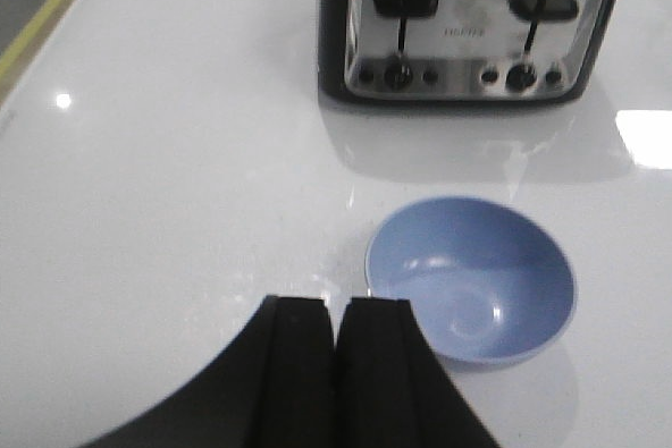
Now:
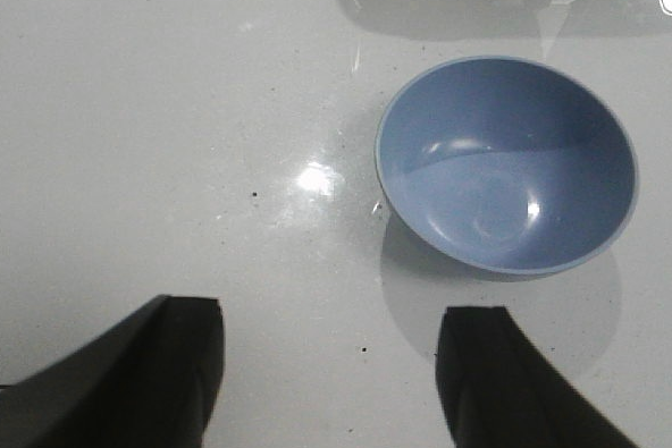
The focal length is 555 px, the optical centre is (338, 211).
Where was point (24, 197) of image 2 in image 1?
[69, 304]
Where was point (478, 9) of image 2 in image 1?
[449, 160]
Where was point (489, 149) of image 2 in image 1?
[459, 267]
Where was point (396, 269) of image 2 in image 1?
hidden
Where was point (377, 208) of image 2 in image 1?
hidden
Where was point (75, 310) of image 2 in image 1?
[105, 398]
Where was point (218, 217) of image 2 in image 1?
[232, 320]
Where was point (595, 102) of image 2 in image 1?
[539, 228]
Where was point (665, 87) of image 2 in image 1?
[604, 221]
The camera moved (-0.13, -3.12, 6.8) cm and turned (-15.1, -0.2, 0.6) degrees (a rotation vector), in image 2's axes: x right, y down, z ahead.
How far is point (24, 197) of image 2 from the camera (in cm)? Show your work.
In image 1: (69, 304)
Lens distortion: small
Without the rotation = (69, 304) rotated by (15.1, 0.2, -0.6) degrees = (74, 159)
Parallax in x = 74 - 24 = 50 px
Pixels from centre = 74 - 338 = -264 px
Depth = (focal length · move right - pixels from centre · move ahead) / parallax = (555 · (-0.13) - (-264) · 6.8) / 50 = (-72.15 - (-1795.2)) / 50 = 1723.05 / 50 = 34.5 cm
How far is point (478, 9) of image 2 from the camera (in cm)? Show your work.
In image 1: (449, 160)
Lens distortion: small
Without the rotation = (449, 160) rotated by (15.1, 0.2, -0.6) degrees = (457, 4)
Parallax in x = 457 - 478 = -21 px
Pixels from centre = 457 - 338 = 119 px
Depth = (focal length · move right - pixels from centre · move ahead) / parallax = (555 · (-0.13) - 119 · 6.8) / (-21) = (-72.15 - 809.2) / (-21) = -881.35 / (-21) = 42.0 cm
